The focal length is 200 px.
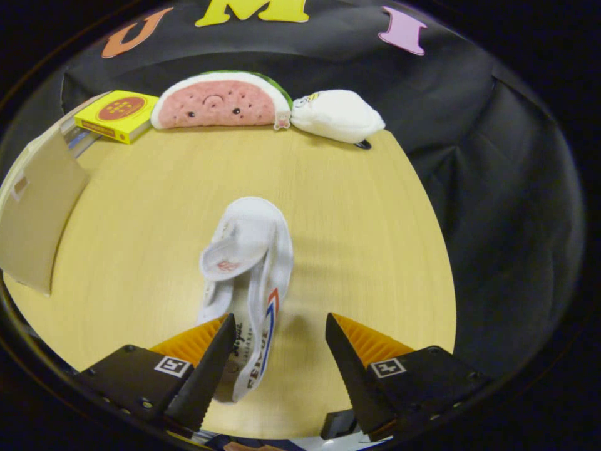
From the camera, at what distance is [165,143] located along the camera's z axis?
303 millimetres

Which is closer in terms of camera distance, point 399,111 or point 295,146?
point 295,146

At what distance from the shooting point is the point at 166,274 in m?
0.182

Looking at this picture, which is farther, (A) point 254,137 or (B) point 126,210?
(A) point 254,137

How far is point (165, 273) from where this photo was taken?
0.600 feet

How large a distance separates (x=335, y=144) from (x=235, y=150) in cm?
22.1

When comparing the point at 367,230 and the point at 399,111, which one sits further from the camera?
the point at 399,111

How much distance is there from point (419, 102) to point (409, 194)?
20.66 inches

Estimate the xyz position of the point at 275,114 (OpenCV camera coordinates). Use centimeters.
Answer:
(-4.7, -25.5, 34.2)

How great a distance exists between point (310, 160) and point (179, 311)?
34.1cm

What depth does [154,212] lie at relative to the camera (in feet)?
0.721

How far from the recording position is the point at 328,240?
0.866ft

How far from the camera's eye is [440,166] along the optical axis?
2.262 feet

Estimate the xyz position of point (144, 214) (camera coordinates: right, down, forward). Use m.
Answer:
(-0.212, -0.019, 0.214)

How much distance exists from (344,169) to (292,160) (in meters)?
0.102

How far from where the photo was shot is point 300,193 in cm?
30.0

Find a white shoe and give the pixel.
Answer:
[248, 263]

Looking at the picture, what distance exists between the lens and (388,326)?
210mm
